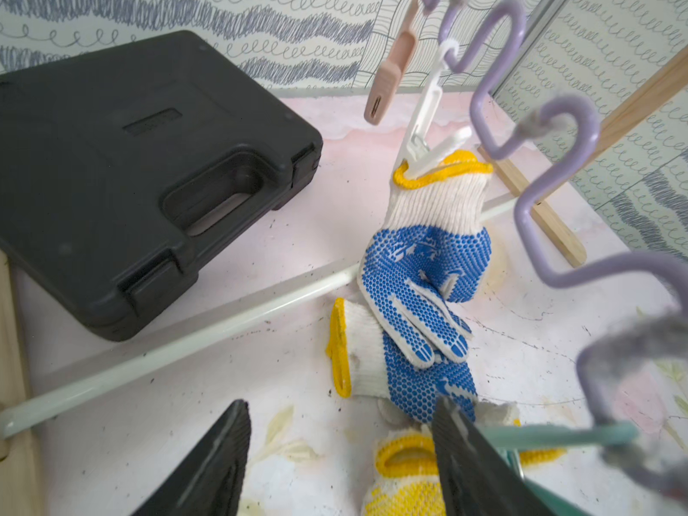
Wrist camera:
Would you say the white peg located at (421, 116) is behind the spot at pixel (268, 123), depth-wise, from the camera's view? nope
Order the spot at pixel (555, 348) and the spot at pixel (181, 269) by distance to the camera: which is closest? the spot at pixel (181, 269)
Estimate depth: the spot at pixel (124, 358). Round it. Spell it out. twenty centimetres
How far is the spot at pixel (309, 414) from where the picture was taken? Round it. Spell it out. twenty-two centimetres
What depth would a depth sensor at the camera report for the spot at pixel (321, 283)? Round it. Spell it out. twenty-five centimetres
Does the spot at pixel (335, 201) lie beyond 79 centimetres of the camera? nope
